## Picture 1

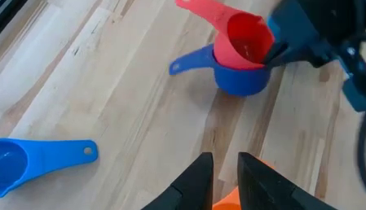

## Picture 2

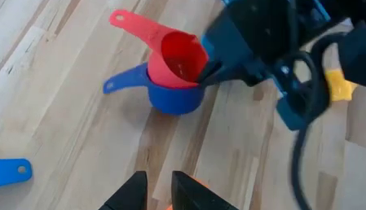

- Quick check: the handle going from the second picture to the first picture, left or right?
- Right
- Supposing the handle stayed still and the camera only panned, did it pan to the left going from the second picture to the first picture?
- Yes
